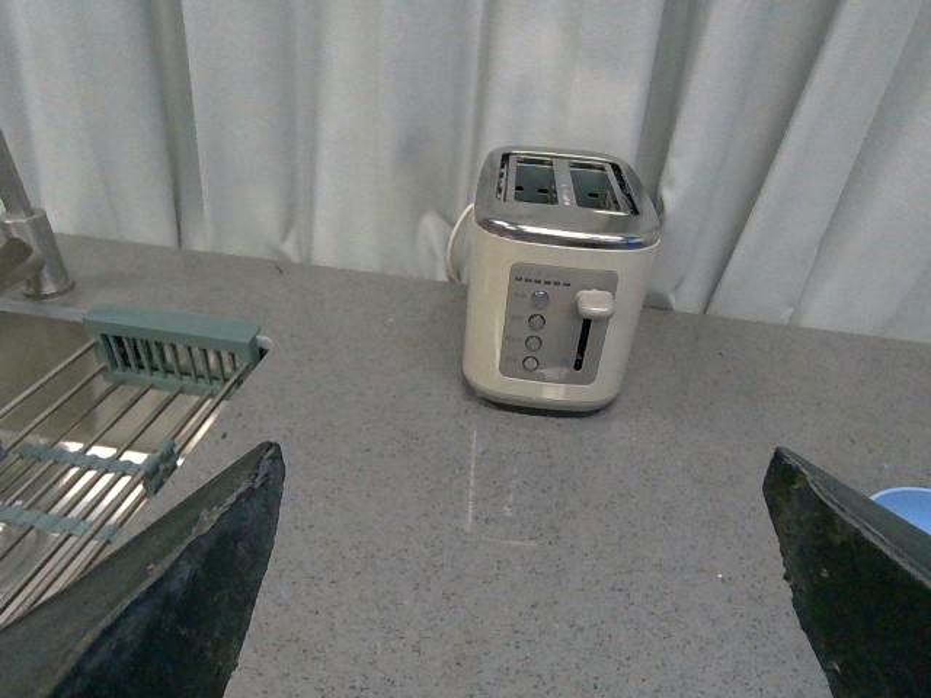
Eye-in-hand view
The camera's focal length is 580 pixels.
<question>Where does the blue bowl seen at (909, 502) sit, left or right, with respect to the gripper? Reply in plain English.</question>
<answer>In this image, the blue bowl sits on the gripper's right.</answer>
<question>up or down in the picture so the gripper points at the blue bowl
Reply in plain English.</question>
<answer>Aiming the end effector at the blue bowl requires, in the camera image, a move down.</answer>
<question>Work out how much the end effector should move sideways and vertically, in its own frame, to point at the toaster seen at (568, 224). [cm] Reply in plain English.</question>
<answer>The alignment correction needed for the toaster seen at (568, 224) in the gripper's frame is 6.9 cm right and 6.7 cm down.</answer>
